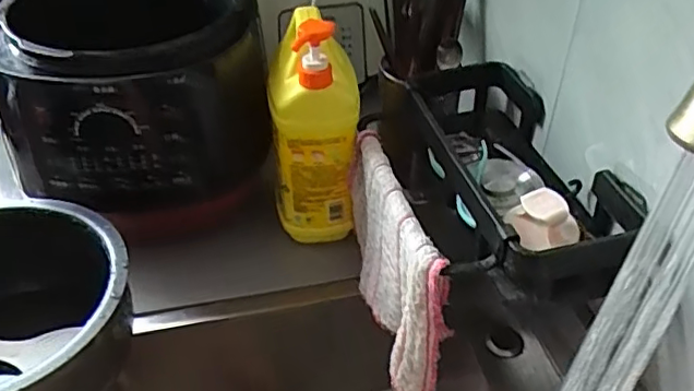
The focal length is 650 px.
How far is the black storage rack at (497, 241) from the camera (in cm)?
67.3
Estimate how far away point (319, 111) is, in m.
0.650
